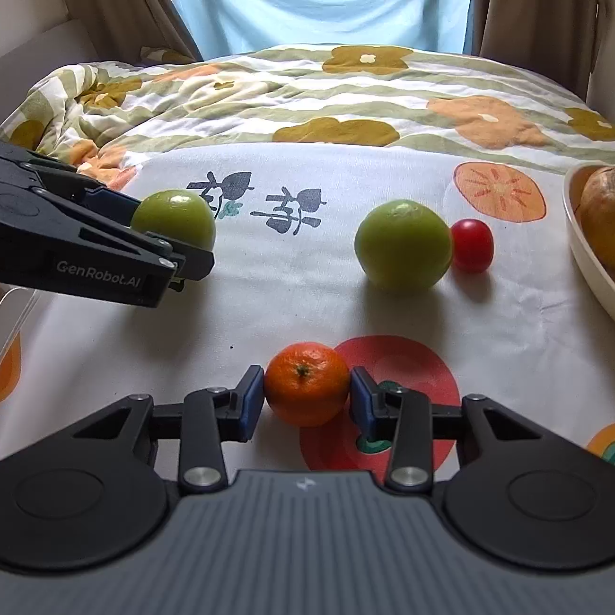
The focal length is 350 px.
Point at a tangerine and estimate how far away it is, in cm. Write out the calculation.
Position in the image: (306, 381)
Edges: (307, 342), (307, 426)
Apparent span = 426 - 342 = 84 px
Actual span ~ 3.4 cm
Depth = focal length * actual span / apparent span = 350 * 3.4 / 84 = 14.2 cm
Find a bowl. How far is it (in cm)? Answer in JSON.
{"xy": [601, 278], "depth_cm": 15.3}
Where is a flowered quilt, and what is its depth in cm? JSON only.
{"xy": [104, 118], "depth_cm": 82.2}
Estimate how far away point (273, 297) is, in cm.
21.0
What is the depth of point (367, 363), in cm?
17.9
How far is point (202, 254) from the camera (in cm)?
18.8
